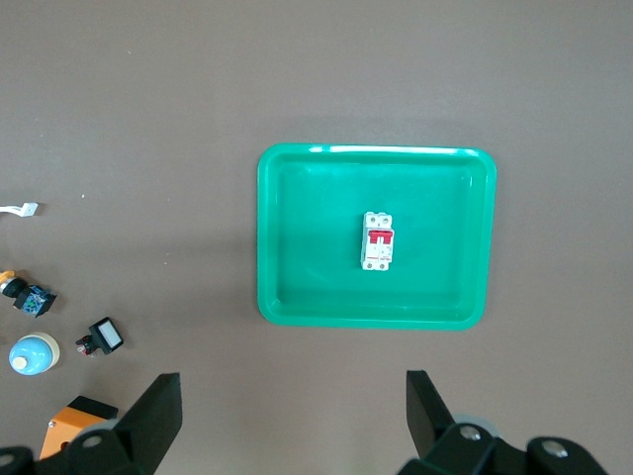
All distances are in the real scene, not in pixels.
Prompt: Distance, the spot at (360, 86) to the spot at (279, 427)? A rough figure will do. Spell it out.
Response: Fifty-five centimetres.

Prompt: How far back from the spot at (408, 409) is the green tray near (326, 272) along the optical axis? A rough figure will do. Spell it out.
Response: Forty-four centimetres.

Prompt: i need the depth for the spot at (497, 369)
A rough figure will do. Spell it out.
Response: Sixty centimetres.

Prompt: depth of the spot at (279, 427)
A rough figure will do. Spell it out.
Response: Sixty-two centimetres.

